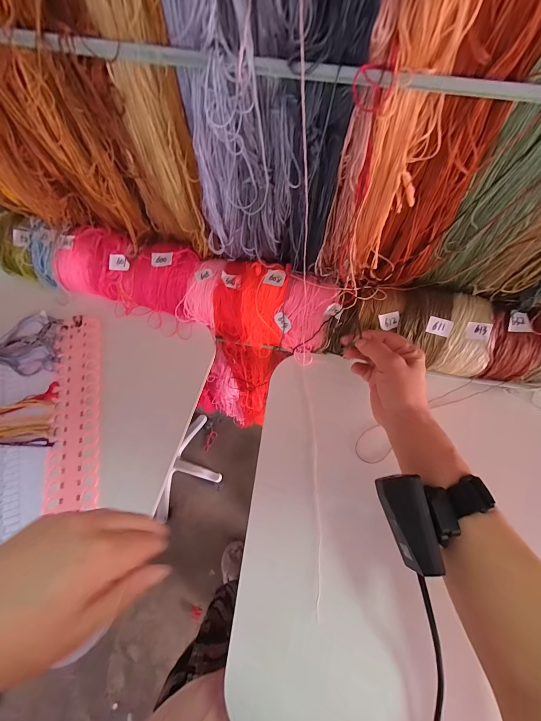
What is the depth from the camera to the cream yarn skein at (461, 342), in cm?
34.4
